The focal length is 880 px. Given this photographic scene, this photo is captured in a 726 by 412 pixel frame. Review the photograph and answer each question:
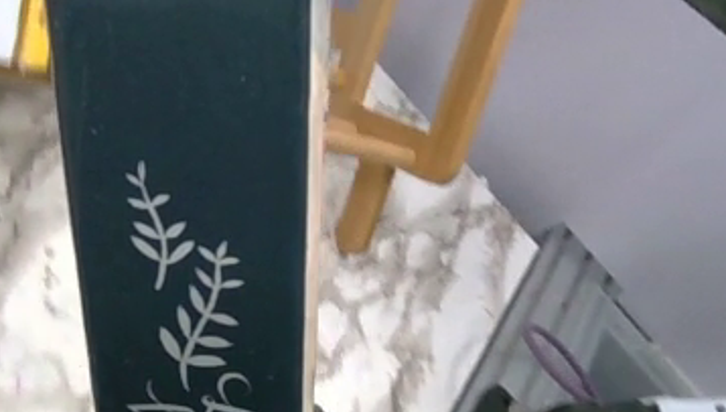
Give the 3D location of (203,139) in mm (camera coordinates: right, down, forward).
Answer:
(-12, -5, 68)

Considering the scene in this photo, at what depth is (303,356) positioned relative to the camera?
7.7cm

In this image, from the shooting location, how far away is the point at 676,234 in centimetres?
78.6

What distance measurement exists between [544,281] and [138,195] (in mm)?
738

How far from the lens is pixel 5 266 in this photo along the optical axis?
46.9cm

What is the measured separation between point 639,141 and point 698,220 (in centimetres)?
8.6

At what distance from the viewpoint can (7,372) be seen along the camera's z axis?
1.447ft

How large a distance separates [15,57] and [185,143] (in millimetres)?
341

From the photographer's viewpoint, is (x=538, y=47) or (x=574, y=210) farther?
(x=574, y=210)

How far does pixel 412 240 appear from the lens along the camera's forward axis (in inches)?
27.61

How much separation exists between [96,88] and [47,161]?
1.589ft

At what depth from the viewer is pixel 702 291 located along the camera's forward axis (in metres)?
0.805

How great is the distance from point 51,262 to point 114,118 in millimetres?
452

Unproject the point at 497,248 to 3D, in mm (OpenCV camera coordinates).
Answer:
(112, 38, 767)

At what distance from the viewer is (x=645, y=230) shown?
79.7cm

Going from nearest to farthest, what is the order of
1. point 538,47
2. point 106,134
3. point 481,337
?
point 106,134 < point 481,337 < point 538,47

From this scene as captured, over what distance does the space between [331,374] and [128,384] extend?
0.515 meters

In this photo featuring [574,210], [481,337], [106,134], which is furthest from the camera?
[574,210]

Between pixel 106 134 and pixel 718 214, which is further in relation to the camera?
pixel 718 214

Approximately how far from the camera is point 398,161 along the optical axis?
1.937ft

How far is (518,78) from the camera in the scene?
30.31 inches

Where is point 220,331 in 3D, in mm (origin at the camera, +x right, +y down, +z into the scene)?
(-13, 11, 75)

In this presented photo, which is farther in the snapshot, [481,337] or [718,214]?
[718,214]
